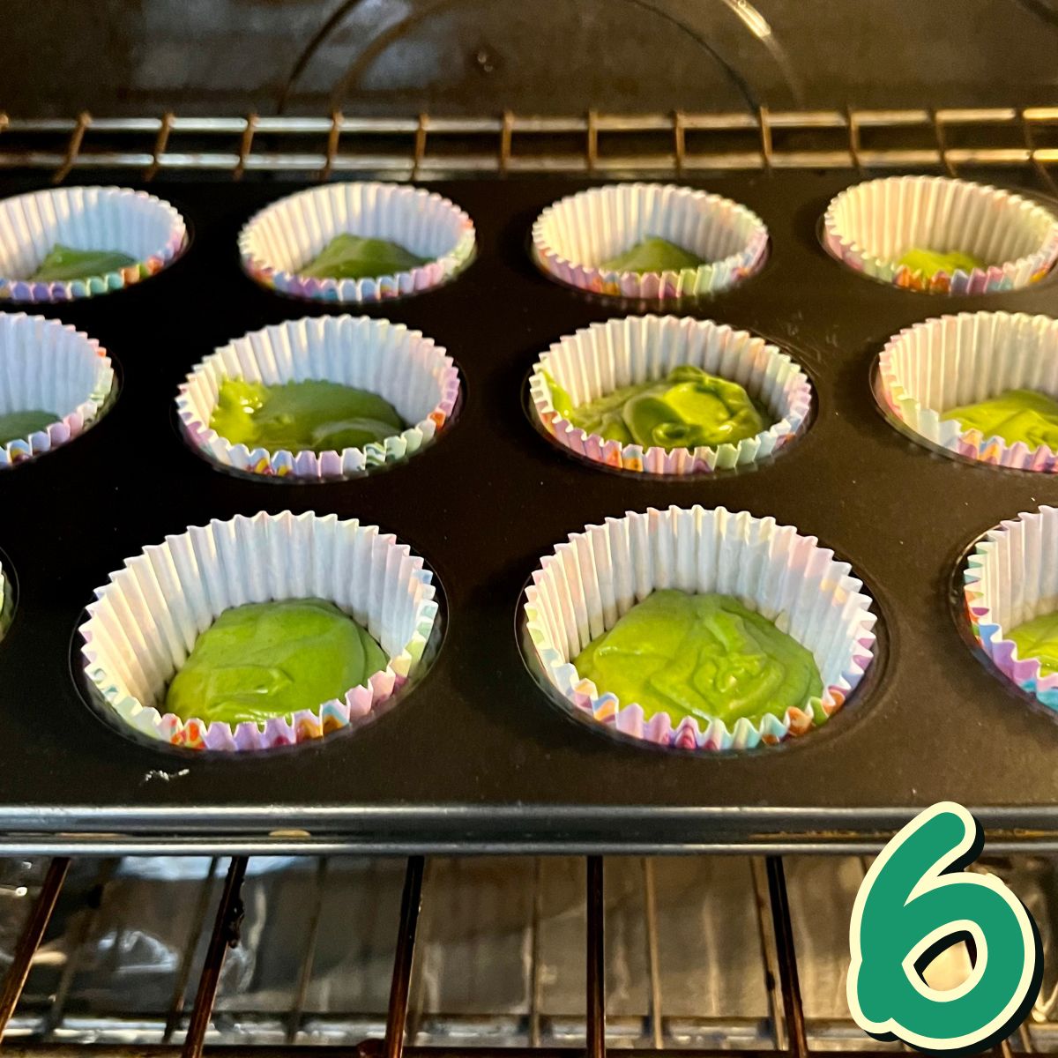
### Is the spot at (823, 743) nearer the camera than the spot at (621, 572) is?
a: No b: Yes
b: Yes

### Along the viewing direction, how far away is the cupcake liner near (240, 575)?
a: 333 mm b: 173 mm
a: 333 mm

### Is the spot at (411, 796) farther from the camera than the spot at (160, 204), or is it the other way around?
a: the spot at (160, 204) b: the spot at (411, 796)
a: the spot at (160, 204)

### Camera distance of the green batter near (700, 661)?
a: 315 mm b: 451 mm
a: 315 mm

